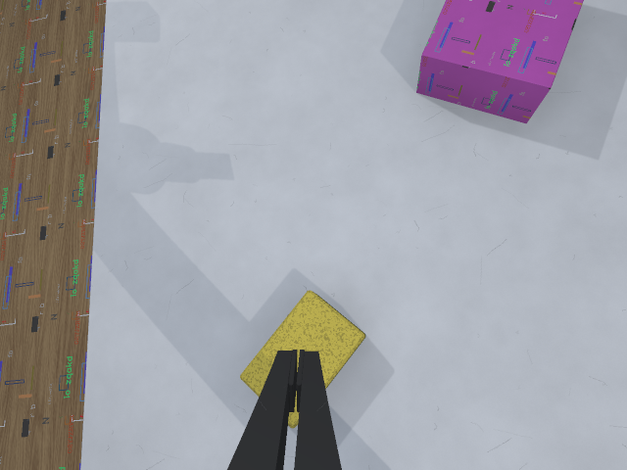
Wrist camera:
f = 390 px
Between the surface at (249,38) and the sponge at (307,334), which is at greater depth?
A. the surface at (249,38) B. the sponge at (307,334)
A

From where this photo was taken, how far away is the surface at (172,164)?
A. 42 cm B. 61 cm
A

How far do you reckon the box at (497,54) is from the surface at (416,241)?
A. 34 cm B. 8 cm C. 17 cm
C

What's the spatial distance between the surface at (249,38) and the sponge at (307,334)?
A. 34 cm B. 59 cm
A

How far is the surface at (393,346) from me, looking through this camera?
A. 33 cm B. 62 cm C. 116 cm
A

